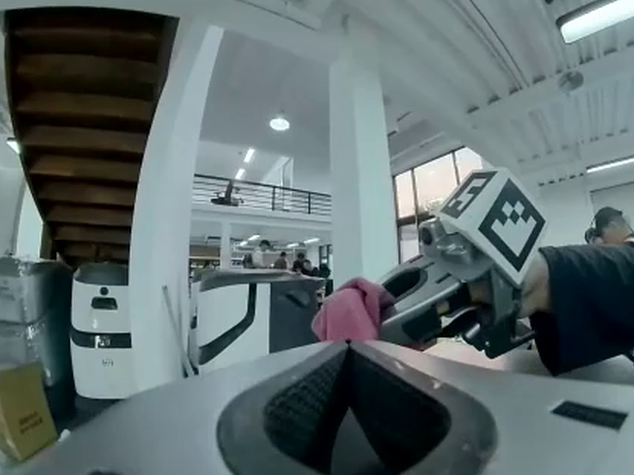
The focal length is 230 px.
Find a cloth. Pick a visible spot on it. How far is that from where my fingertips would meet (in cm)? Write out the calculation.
Where the fingertips would meet: at (360, 335), depth ≈ 11.0 cm
Cloth: at (352, 309), depth ≈ 16.5 cm
Ahead = object depth - fingertip depth = 16.5 - 11.0 = 5.5 cm
Right of the fingertips ≈ -0.3 cm
Down from the fingertips ≈ 0.6 cm
Total distance = sqrt(ahead^2 + right^2 + down^2) = sqrt(5.5^2 + (-0.3)^2 + 0.6^2) = 5.5 cm
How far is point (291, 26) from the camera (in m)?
1.053
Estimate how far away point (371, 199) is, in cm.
107.6
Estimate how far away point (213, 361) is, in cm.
100.9
